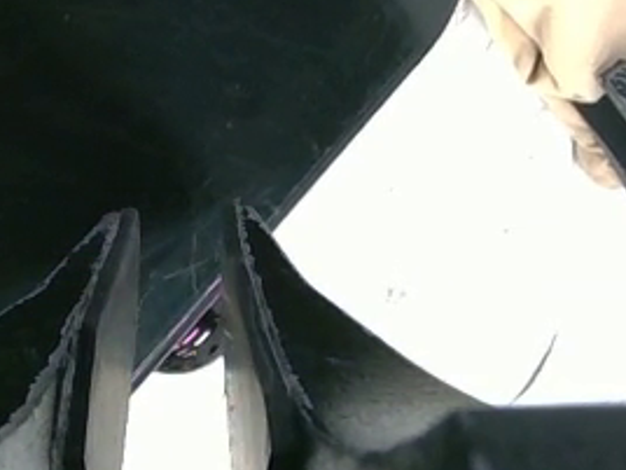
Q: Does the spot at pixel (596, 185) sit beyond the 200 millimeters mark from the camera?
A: yes
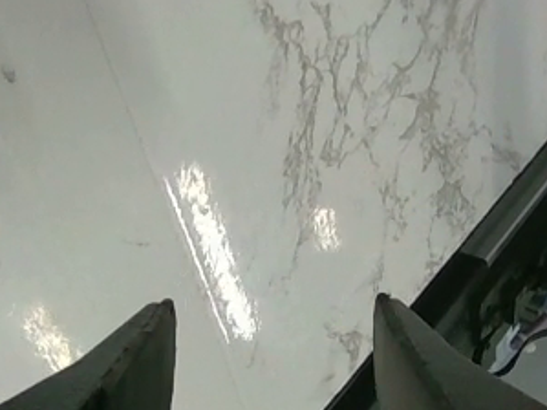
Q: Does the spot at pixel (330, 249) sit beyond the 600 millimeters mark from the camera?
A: no
